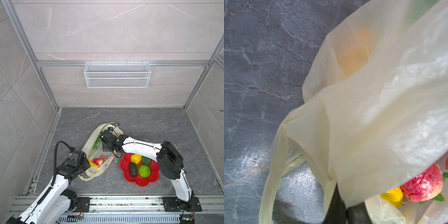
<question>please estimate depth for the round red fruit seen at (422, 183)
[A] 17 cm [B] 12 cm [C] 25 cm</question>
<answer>[B]</answer>
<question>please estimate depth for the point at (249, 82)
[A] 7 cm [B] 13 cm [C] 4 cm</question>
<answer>[B]</answer>
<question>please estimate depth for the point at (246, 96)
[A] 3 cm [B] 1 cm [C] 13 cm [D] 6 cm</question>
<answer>[C]</answer>
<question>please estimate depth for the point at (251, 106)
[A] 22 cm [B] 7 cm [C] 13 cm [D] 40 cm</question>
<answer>[C]</answer>
